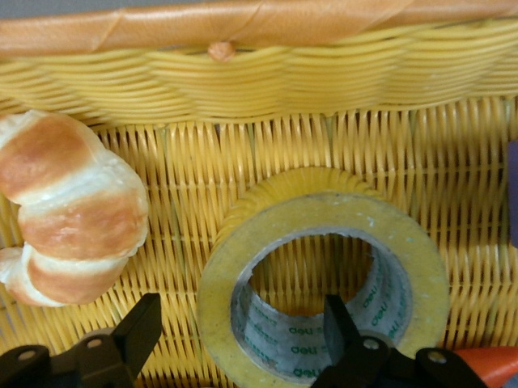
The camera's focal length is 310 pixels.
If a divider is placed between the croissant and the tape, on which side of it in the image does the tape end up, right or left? Right
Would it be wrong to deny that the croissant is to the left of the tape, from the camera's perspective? Yes
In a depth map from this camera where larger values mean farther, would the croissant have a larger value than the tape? No
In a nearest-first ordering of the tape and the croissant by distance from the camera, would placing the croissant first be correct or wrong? Correct
